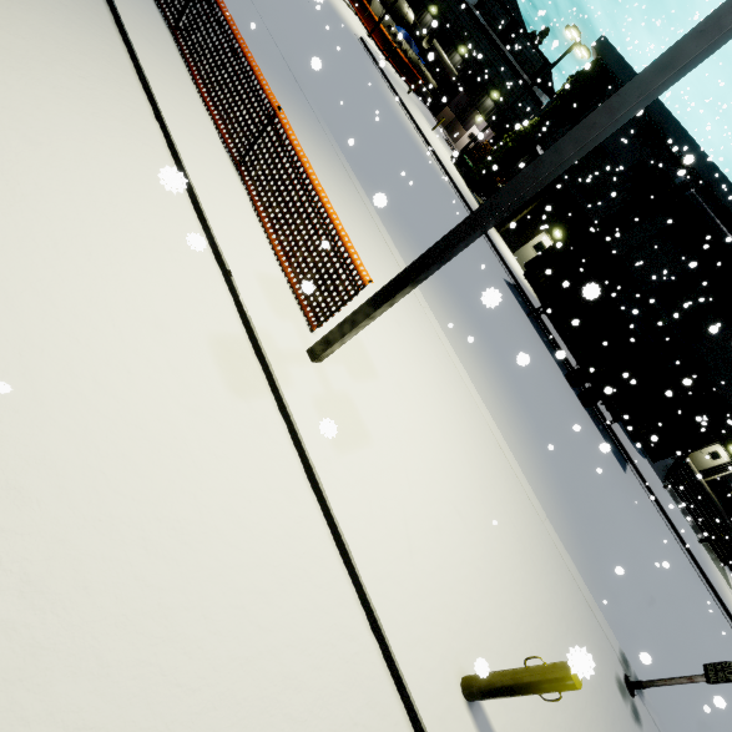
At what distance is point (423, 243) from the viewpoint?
1276 cm

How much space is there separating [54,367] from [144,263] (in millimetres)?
1509

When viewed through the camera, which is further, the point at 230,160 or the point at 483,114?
the point at 483,114

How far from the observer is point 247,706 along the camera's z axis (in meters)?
2.72

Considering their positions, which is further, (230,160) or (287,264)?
(230,160)

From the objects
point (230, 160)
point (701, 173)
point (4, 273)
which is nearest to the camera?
point (4, 273)

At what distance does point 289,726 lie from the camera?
2831 mm

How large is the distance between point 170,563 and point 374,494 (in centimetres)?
223

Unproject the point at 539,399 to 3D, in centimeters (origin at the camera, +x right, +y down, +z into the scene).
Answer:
(587, 114, 1327)

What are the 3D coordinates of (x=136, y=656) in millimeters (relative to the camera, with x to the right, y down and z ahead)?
(-1387, 1764, 2449)

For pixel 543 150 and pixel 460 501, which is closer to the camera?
pixel 460 501

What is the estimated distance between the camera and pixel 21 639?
7.11 feet

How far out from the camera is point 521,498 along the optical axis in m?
7.39

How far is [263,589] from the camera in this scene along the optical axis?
321 centimetres

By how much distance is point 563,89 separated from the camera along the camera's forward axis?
81.2 ft

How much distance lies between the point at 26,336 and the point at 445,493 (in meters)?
4.87

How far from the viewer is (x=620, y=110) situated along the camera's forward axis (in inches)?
119

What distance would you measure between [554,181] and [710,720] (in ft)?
86.1

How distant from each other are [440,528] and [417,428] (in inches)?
57.0

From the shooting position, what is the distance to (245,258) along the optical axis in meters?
5.07

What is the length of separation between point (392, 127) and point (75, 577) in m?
21.8

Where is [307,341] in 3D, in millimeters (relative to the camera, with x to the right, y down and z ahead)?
(-737, -314, 5106)

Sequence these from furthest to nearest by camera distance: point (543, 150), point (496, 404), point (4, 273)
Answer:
1. point (543, 150)
2. point (496, 404)
3. point (4, 273)
